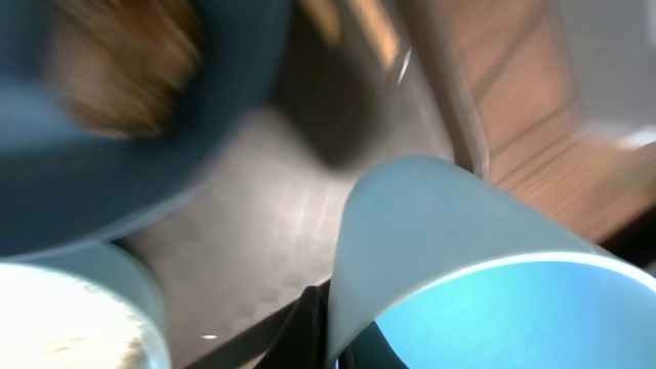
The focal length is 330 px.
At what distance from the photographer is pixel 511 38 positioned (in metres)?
0.186

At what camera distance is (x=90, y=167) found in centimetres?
14.5

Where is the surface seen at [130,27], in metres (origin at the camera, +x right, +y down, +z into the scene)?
(-0.074, -0.058, 0.122)

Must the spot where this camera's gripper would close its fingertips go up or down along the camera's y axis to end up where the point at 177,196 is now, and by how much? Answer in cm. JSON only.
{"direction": "up", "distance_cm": 2.9}

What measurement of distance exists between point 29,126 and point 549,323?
0.705 ft

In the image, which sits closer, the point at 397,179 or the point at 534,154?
the point at 397,179

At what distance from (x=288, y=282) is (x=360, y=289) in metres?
0.146

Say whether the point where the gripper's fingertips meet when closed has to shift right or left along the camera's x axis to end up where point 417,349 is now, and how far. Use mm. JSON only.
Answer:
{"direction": "right", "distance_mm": 31}

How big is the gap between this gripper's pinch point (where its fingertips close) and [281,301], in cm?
12.6

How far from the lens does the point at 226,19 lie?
13.4 cm

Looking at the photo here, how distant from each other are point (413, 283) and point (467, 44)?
0.165m

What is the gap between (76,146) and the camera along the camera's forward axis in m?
0.149

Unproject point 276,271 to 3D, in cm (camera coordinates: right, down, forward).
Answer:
(-3.3, 5.2, 20.2)

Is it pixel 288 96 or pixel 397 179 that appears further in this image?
pixel 288 96

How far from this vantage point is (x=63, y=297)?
16.6cm

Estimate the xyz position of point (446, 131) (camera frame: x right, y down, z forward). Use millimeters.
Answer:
(68, -31, 193)

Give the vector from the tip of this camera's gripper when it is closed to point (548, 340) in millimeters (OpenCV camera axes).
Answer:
(68, 14, 6)

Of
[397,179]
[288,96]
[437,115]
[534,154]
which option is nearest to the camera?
[397,179]

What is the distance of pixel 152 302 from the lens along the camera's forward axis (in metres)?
0.153

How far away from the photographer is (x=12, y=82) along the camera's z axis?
13.7 cm

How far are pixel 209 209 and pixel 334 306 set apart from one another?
12.3 cm

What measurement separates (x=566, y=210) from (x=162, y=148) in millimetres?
270

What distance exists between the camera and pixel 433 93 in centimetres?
18.3

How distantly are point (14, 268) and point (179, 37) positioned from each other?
0.105 m

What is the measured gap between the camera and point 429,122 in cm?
18.9

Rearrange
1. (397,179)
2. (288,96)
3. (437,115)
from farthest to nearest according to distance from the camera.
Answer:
(437,115) > (288,96) > (397,179)

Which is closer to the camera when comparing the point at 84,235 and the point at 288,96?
the point at 84,235
